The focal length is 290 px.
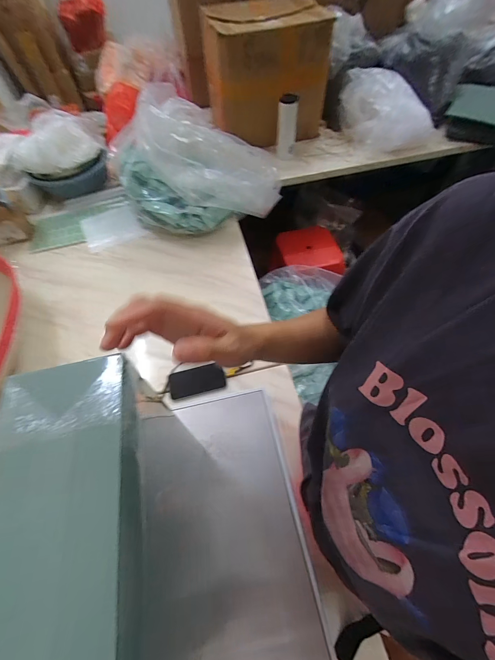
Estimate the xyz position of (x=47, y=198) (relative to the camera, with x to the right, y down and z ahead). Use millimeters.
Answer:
(-786, -514, 1155)

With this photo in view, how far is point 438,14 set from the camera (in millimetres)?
1178

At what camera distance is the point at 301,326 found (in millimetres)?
361

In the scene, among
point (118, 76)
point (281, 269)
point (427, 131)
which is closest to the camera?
point (281, 269)

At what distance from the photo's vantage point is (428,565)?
21.8 cm

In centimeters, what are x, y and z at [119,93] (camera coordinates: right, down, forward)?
(-48.3, -89.5, 111.4)

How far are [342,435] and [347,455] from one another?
2.0 centimetres

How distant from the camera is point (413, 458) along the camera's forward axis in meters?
0.240

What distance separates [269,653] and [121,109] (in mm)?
1577

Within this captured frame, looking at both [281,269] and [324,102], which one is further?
[324,102]

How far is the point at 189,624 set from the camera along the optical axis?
391mm

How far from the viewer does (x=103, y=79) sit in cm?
142.9

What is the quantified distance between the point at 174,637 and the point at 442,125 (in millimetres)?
1848

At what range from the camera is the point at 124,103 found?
3.695 feet

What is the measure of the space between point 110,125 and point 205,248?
77.9 cm

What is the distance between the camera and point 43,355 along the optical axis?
0.793 meters

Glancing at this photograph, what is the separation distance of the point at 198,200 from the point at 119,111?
2.023 ft

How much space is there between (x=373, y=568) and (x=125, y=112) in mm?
1511

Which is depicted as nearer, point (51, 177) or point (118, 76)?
point (51, 177)

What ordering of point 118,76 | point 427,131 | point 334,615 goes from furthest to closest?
1. point 118,76
2. point 427,131
3. point 334,615

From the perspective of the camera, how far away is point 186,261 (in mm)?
978

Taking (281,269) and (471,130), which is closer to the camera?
(281,269)

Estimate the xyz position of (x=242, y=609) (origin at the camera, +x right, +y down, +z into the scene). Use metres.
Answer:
(-0.007, 0.393, 0.414)
